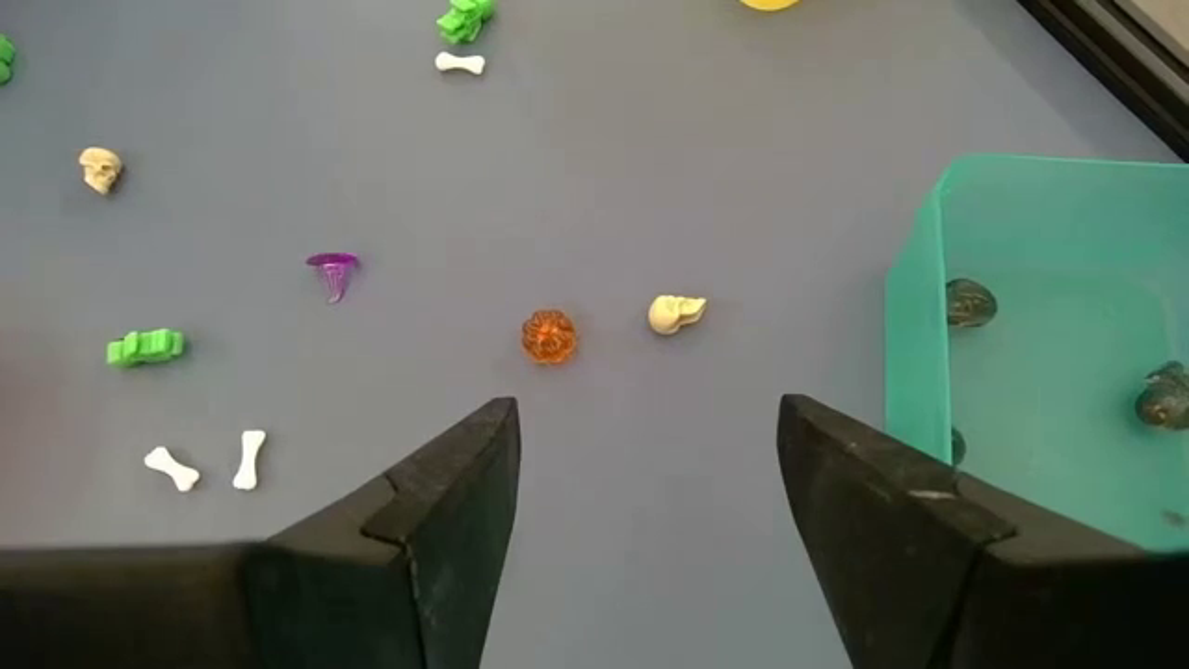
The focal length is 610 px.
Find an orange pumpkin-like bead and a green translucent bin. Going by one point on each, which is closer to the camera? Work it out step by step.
Orange pumpkin-like bead: at (547, 333), depth ≈ 25.9 cm
Green translucent bin: at (1063, 231), depth ≈ 23.3 cm
Compare the depths: 23.3 < 25.9
Closer: green translucent bin
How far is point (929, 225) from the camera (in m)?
0.206
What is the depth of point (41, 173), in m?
0.321
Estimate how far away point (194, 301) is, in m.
0.289
